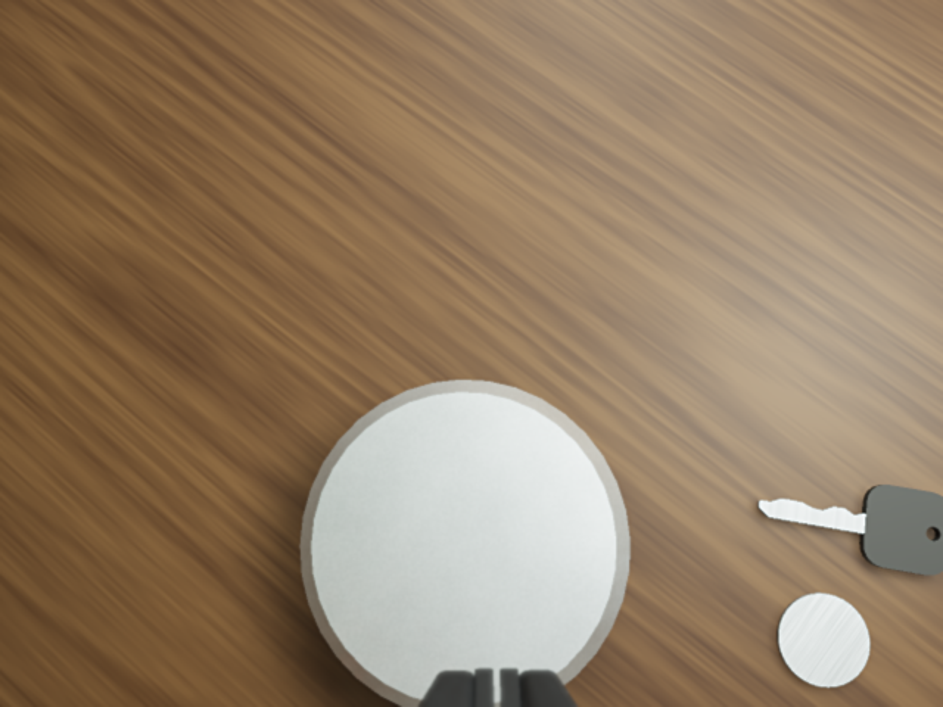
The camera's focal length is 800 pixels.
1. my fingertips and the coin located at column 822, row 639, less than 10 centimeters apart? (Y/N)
N.
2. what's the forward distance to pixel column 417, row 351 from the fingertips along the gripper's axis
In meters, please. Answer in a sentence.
For the fingertips to be even with pixel column 417, row 351, the arm must advance 0.15 meters.
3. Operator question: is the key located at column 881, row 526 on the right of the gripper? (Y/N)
Y.
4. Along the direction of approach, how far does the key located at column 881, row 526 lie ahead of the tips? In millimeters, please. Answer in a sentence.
For the fingertips to be even with the key located at column 881, row 526, the arm must advance 119 millimeters.
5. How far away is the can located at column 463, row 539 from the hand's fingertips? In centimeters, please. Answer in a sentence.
The gap from the gripper tips to the can located at column 463, row 539 is around 10 centimeters.
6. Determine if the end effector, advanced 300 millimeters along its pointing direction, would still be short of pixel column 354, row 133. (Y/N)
N.
